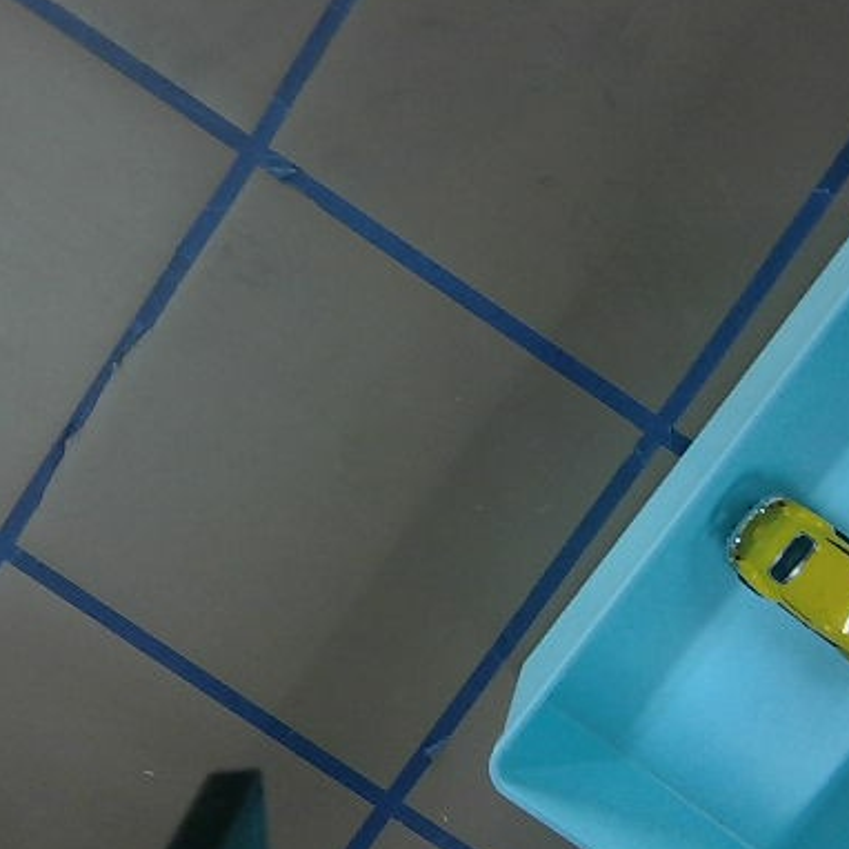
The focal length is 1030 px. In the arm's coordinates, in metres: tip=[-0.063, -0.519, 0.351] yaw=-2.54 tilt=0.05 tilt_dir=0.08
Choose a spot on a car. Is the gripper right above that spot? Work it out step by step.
Car: pixel (790, 554)
Going straight down, the gripper lands at: (554, 483)
Gap right in the image ~ 0.108 m
Gap up in the image ~ -0.029 m
Image right, in the arm's axes = (cos(yaw), sin(yaw)) = (cos(-2.54), sin(-2.54)) = (-0.824, -0.566)
Image up, in the arm's axes = (-sin(yaw), cos(yaw)) = (0.566, -0.824)
Move = gap right * image right + gap up * image up = 0.108 * (-0.824, -0.566) + (-0.029) * (0.566, -0.824) = (-0.105, -0.037) m
New position = tip + move = (-0.063, -0.519) + (-0.105, -0.037) = (-0.168, -0.556) m
Distance to move = sqrt((-0.105)**2 + (-0.037)**2) = 0.111 m
Lined up (within 0.02 m)? 0.111 >= 0.02, so no
